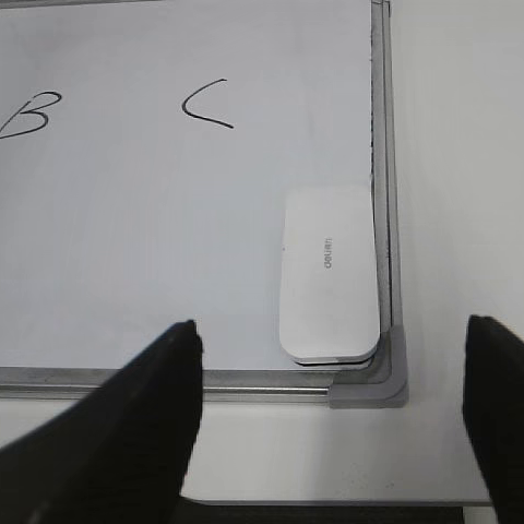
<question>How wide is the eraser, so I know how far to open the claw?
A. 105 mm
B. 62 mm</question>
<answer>B</answer>
